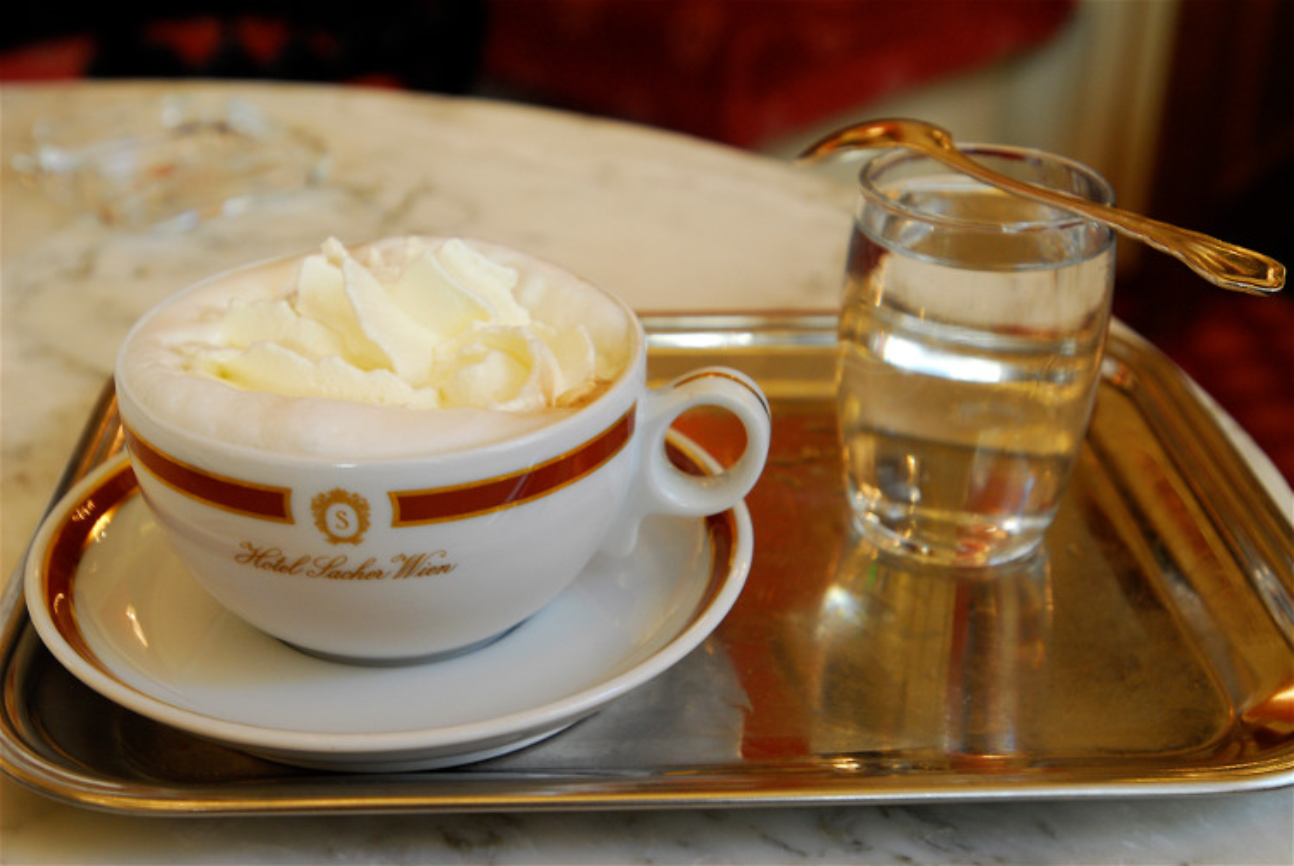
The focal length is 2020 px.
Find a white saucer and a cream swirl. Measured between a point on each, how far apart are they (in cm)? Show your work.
White saucer: at (358, 704), depth ≈ 40.1 cm
Cream swirl: at (401, 335), depth ≈ 40.7 cm
Offset across the image ≈ 7.4 cm
Depth offset = 40.7 - 40.1 = 0.6 cm
Distance = sqrt(offset across the image^2 + depth offset^2) = sqrt(7.4^2 + 0.6^2) = 7.4 cm
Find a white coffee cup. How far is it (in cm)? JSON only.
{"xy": [427, 514], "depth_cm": 37.8}
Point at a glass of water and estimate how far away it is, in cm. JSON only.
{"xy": [970, 354], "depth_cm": 46.2}
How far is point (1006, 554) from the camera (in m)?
0.48
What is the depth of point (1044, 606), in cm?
45.8
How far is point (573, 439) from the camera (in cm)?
38.9
